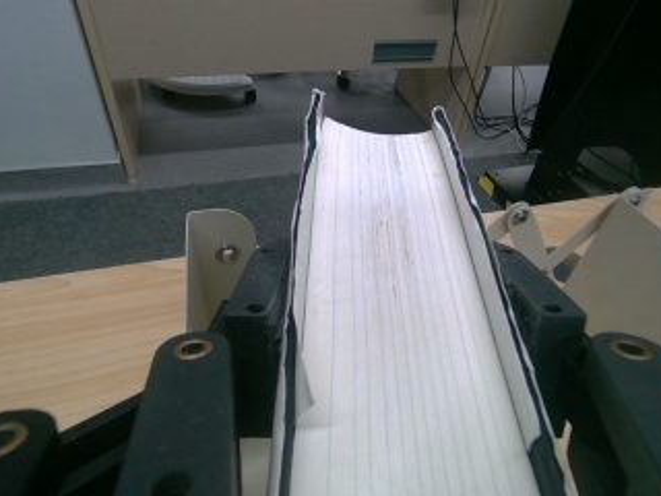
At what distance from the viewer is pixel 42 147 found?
1.37 metres

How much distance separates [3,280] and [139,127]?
76.4cm

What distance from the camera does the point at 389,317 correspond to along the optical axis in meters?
0.09

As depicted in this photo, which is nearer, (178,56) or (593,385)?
(593,385)

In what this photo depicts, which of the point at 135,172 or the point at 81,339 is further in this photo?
the point at 135,172

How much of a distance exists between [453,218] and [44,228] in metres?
1.44

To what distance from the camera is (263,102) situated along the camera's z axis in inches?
75.70

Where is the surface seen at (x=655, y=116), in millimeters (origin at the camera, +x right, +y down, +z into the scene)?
(967, -390, 1311)

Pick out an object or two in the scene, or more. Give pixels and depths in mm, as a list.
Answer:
- book (403, 311): 87 mm

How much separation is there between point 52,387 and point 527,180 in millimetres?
1596

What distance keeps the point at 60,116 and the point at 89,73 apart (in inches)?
6.63

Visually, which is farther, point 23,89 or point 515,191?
point 515,191

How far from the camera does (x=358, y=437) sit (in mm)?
71

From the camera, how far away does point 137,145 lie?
1.59 metres

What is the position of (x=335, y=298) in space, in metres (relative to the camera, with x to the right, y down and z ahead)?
(0.001, 0.010, 0.089)

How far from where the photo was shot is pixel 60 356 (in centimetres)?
30.5

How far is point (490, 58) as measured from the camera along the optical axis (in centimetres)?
150.6

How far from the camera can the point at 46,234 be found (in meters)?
1.26
